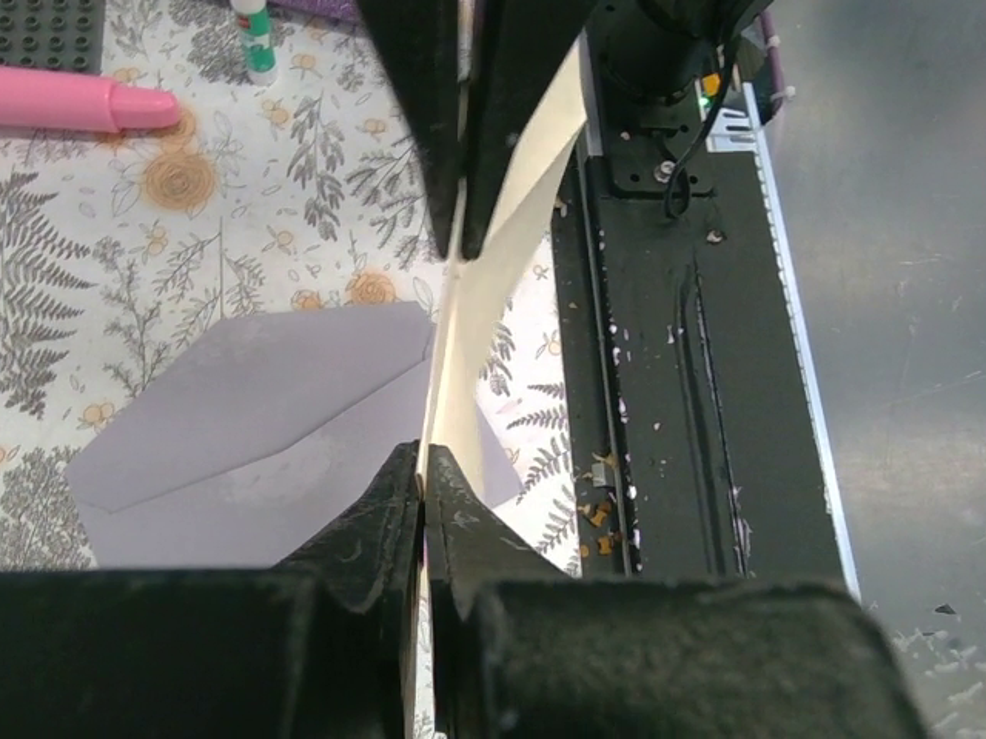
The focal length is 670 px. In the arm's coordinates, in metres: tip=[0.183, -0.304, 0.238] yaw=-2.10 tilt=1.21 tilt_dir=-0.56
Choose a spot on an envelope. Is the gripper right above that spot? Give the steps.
Envelope: at (241, 453)
Spot straight below the gripper: (395, 547)
Gap right in the picture ≈ -0.086 m
Gap up in the picture ≈ 0.049 m
Picture right, in the arm's axes = (cos(yaw), sin(yaw)) = (cos(-2.10), sin(-2.10)) = (-0.505, -0.863)
Picture up, in the arm's axes = (-sin(yaw), cos(yaw)) = (0.863, -0.505)
Move = gap right · picture right + gap up · picture up = -0.086 · (-0.505, -0.863) + 0.049 · (0.863, -0.505) = (0.086, 0.049) m
Target = tip + move = (0.183, -0.304) + (0.086, 0.049) = (0.269, -0.255) m
Distance to move = √(0.086² + 0.049²) = 0.099 m
Lined up (within 0.02 m)? 0.099 ≥ 0.02, so no
